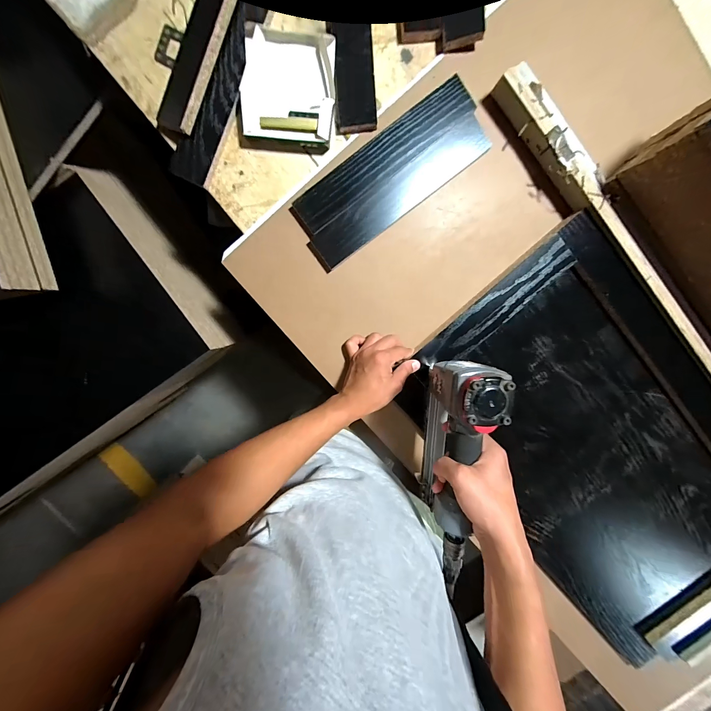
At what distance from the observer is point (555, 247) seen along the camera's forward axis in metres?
0.458

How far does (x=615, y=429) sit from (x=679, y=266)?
0.904 ft

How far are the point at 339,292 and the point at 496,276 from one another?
0.818 ft

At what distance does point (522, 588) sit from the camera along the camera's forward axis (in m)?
0.280

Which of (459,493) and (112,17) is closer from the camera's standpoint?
(459,493)

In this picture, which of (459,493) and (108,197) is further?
(108,197)

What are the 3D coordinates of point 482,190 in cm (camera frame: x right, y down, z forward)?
(19.5, -25.4, 47.1)

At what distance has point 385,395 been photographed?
1.437 ft

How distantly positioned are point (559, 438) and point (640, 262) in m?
0.299

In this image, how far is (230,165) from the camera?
18.01 inches

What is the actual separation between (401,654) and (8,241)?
0.734 meters

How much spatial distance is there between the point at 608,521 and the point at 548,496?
0.121m

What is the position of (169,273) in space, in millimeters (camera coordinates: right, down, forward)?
(-392, -172, 645)

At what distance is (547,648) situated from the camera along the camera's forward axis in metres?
0.269

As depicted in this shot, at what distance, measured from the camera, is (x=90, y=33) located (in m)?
0.421

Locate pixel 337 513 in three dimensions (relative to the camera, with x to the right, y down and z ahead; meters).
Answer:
(-0.019, 0.161, 0.313)

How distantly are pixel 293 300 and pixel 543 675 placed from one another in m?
0.494

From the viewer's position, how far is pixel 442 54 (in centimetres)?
44.8

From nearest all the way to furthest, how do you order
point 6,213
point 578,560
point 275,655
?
point 275,655 → point 6,213 → point 578,560

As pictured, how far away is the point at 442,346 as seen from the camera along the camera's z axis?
47.6 centimetres

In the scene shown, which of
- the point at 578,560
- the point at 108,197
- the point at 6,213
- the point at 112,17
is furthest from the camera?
the point at 108,197

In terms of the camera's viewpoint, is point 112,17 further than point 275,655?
Yes

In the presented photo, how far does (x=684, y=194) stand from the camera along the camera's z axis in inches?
15.74
